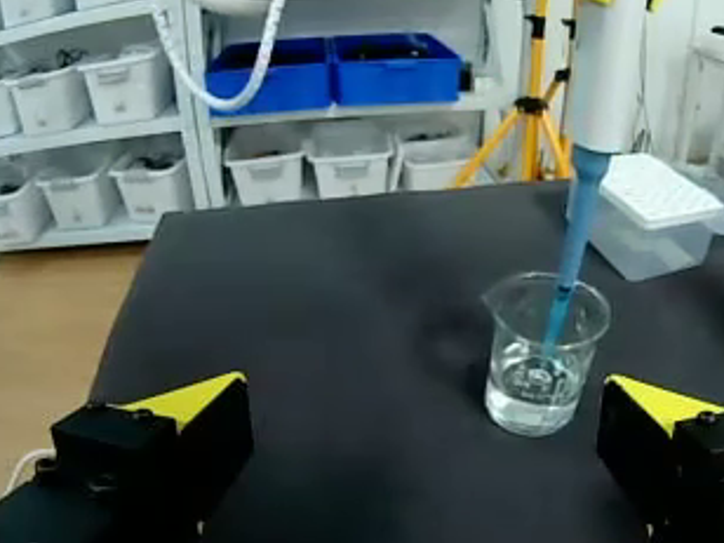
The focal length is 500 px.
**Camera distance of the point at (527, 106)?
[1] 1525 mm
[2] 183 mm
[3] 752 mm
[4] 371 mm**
[1]

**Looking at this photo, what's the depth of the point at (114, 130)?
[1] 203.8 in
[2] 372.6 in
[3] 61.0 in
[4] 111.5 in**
[3]

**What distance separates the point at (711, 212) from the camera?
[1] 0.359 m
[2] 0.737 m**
[1]

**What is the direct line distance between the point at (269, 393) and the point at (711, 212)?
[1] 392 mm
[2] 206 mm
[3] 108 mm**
[1]

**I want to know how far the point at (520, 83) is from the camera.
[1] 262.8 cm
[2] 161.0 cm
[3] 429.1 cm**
[2]

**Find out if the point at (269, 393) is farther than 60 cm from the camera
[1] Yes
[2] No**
[2]

